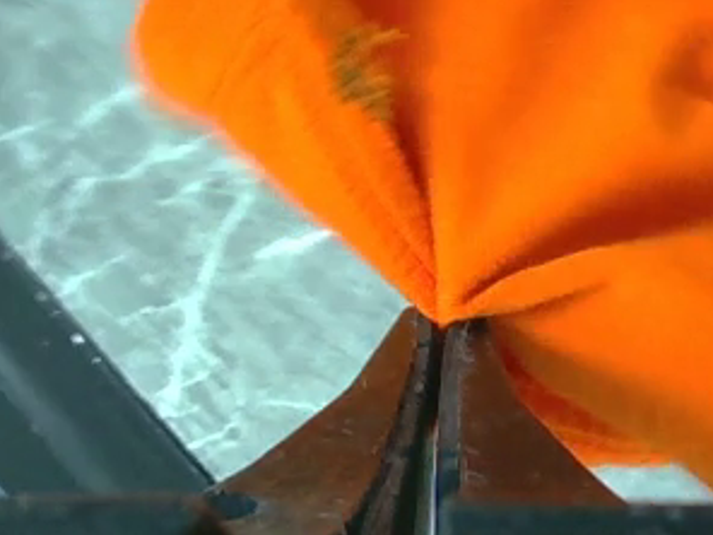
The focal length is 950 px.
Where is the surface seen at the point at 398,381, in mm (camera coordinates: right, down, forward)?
(5, 13, 111)

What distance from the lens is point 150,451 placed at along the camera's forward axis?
17.11 inches

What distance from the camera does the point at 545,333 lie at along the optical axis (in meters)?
0.158

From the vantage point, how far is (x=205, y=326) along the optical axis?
1.290 feet

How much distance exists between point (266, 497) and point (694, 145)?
142 mm

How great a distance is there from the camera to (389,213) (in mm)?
162

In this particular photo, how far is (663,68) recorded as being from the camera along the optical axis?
7.69 inches

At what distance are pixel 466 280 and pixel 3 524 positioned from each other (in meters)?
0.122

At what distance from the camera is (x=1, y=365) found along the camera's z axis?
18.60 inches

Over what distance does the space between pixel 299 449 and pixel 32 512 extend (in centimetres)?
5.7

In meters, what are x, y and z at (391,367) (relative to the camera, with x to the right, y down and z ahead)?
(0.004, 0.012, 0.117)

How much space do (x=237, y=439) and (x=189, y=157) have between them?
118 millimetres

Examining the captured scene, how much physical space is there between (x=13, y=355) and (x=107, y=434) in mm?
62

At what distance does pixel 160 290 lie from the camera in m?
0.402

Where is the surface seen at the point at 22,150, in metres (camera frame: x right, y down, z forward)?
(-0.141, -0.051, 0.423)

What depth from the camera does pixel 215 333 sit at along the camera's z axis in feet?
1.282

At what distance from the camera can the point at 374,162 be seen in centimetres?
16.6
